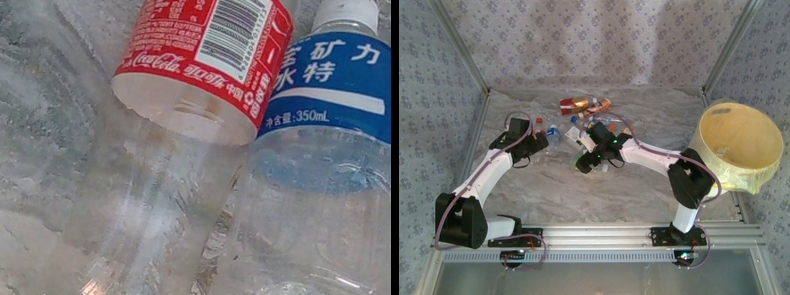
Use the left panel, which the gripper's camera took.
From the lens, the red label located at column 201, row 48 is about 15.8cm away.
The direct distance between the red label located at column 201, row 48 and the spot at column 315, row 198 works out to 6.7cm.
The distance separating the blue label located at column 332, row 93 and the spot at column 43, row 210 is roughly 12.9cm.
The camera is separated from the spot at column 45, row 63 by 20.1cm.
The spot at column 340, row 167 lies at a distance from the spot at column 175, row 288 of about 9.3cm.
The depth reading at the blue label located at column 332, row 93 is 17.9cm.
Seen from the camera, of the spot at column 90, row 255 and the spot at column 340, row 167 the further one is the spot at column 90, row 255.
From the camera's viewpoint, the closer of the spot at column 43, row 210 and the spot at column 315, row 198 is the spot at column 315, row 198.
